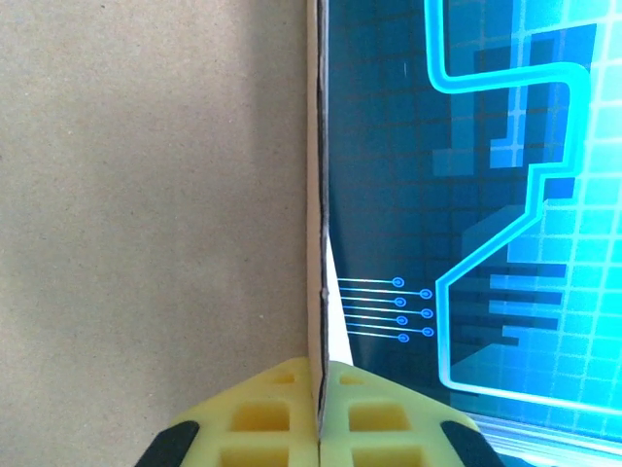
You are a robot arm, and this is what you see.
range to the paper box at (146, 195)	5.4 inches.
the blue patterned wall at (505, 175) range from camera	17.1 inches.
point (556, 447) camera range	22.8 inches.
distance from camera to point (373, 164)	19.1 inches.
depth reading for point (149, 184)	5.4 inches.
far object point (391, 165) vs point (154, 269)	Point (391, 165).
